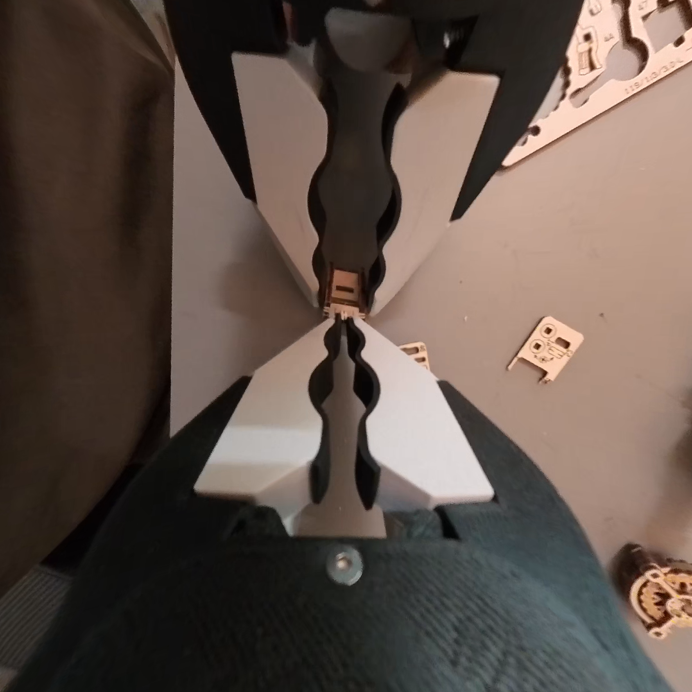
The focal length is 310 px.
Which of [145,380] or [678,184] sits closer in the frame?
[678,184]

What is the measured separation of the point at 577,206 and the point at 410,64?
0.337 feet

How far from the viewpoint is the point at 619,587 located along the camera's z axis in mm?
176

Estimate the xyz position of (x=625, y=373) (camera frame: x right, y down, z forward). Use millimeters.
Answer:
(140, 14, 157)

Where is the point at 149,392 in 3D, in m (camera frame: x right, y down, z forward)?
(-0.125, 0.030, 0.201)

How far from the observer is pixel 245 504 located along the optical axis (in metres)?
0.063

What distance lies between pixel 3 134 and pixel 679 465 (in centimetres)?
35.3

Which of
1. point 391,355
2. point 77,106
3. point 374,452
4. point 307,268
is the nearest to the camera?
point 374,452

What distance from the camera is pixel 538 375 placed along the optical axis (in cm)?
16.3

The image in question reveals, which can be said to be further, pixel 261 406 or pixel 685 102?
pixel 685 102

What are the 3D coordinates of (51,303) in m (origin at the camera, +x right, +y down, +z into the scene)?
(-0.145, -0.021, 0.155)

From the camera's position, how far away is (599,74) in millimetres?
136

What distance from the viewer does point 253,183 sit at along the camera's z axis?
0.343 ft

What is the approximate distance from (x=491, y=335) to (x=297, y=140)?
126 mm

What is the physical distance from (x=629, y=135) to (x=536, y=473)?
165mm

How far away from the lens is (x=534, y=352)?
0.159 metres

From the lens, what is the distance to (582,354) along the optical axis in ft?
0.521

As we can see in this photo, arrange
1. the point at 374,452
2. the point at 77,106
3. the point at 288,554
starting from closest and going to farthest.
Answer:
the point at 288,554, the point at 374,452, the point at 77,106

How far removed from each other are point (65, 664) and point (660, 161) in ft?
0.786

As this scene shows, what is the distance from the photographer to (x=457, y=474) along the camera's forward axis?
0.068 metres

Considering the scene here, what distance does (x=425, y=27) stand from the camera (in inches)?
2.89

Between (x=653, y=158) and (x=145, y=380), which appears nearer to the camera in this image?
(x=653, y=158)

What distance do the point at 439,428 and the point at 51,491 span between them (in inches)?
8.40
